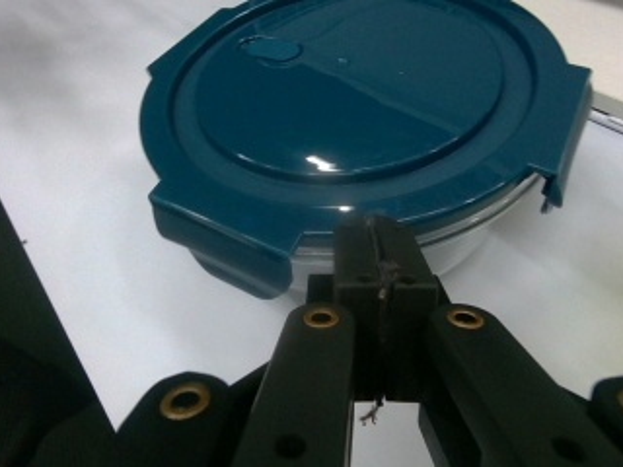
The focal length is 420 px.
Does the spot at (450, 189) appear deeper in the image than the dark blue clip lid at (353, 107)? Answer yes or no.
no

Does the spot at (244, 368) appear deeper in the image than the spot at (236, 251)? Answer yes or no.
yes

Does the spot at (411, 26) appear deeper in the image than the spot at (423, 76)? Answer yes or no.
yes

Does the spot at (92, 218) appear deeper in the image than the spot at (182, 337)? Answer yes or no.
yes

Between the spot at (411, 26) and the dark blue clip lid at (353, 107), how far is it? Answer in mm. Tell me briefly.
Close to 60 mm.

